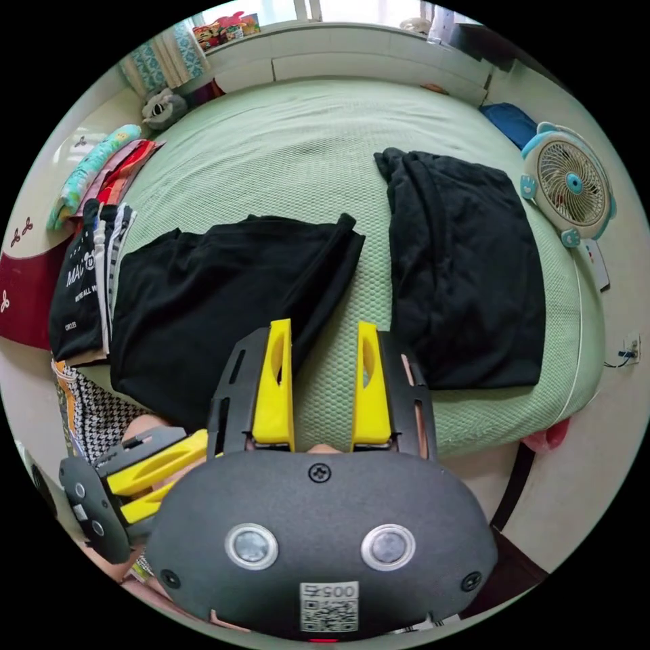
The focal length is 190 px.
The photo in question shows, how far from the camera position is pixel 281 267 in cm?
23.3

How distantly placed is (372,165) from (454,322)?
0.991 ft

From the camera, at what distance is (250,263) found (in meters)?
0.24

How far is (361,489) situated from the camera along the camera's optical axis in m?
0.04

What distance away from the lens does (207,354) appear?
0.23 m

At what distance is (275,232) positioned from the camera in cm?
23.8

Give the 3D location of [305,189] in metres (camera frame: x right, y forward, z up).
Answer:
(-0.036, 0.259, 0.226)

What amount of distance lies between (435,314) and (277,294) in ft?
0.59

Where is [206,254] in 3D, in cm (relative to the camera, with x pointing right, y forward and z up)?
(-17.8, 23.4, 11.1)

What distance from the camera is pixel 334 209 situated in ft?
0.81

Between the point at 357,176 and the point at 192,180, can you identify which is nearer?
the point at 357,176

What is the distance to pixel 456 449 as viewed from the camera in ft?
0.69

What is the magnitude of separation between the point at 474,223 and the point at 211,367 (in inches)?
16.21

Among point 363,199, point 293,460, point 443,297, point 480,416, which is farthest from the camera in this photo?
point 363,199

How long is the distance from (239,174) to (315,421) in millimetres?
456

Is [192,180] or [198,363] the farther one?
[192,180]

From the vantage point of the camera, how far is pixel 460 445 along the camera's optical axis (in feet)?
0.68

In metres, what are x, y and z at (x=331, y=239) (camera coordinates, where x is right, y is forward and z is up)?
(0.005, 0.220, 0.111)

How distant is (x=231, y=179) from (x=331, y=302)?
33.9 cm

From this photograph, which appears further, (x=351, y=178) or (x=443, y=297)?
(x=351, y=178)

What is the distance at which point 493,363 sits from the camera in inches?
6.81

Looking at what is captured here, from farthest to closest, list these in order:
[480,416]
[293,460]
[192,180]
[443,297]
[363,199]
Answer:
1. [192,180]
2. [363,199]
3. [480,416]
4. [443,297]
5. [293,460]

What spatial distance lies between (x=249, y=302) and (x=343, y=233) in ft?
0.49
